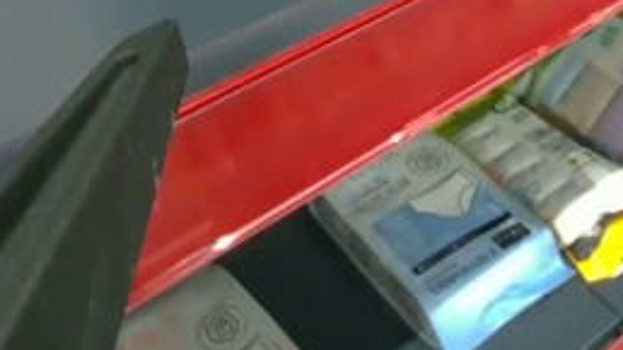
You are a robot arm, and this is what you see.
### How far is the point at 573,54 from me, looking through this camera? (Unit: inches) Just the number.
27.8

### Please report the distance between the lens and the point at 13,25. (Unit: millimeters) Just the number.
235

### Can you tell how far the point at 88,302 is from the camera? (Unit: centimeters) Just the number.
9.9

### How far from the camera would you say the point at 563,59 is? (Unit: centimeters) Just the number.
71.0

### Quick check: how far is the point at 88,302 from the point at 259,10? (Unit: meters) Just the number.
0.133

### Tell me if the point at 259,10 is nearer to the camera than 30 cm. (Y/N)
Y.

